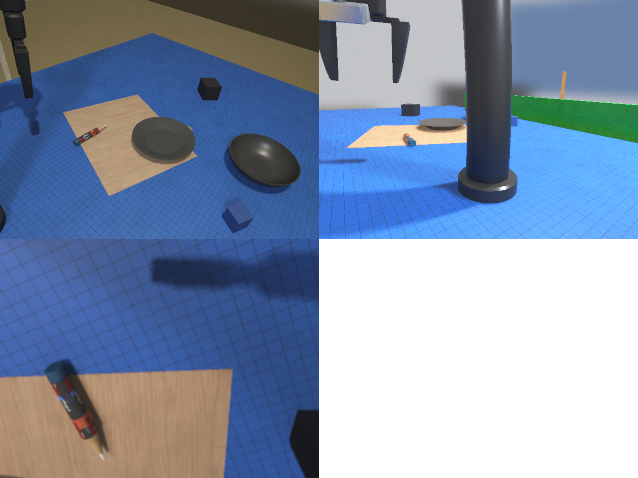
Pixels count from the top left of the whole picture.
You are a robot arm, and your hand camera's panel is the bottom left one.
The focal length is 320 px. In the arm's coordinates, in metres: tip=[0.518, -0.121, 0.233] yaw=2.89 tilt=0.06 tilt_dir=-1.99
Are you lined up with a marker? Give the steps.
Marker: pixel (74, 404)
Where the gripper would land: (140, 276)
Offset right in the image ≈ -0.053 m
Offset up in the image ≈ -0.107 m
Image right, in the arm's axes = (cos(yaw), sin(yaw)) = (cos(2.89), sin(2.89)) = (-0.969, 0.249)
Image up, in the arm's axes = (-sin(yaw), cos(yaw)) = (-0.249, -0.969)
Move = offset right · image right + offset up · image up = -0.053 · (-0.969, 0.249) + (-0.107) · (-0.249, -0.969) = (0.078, 0.090) m
Target = tip + move = (0.518, -0.121) + (0.078, 0.090) = (0.596, -0.031) m
Length of the move = √(0.078² + 0.090²) = 0.119 m
Lined up (within 0.02 m)? 0.119 ≥ 0.02, so no
